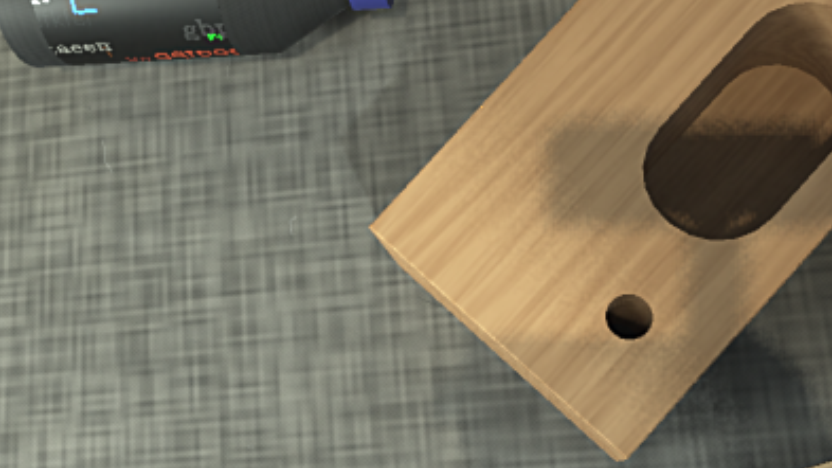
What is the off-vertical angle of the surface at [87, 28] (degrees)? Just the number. 31
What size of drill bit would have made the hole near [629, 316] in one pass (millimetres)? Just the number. 13
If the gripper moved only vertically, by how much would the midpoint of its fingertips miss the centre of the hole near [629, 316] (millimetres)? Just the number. 73
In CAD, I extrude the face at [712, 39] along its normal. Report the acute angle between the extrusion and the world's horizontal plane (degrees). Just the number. 90
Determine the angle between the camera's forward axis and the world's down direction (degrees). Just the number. 15
